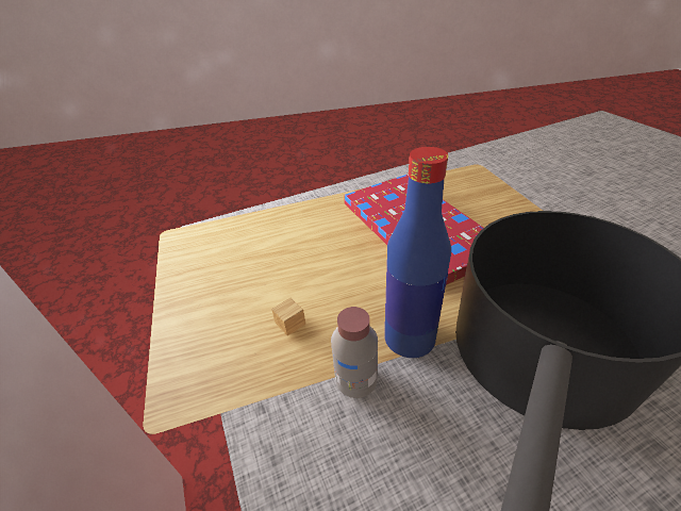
Looking at the spot at column 210, row 273 and the pot at column 577, row 307, the one further back is the spot at column 210, row 273.
Looking at the bottle at column 418, row 259 and the cube at column 288, row 316, the one further back is the cube.
The extra depth of the spot at column 398, row 205 over the spot at column 476, row 317 is 259 millimeters.
The distance from the camera to the spot at column 421, row 262 is 333 millimeters.
A straight line from the bottle at column 418, row 259 to the pot at column 577, row 307 would be 263 millimeters long.
Between the spot at column 161, row 463 and the spot at column 496, row 396, the one closer to the camera is the spot at column 496, row 396.
In camera coordinates, the spot at column 585, row 328 has a depth of 437 millimeters.
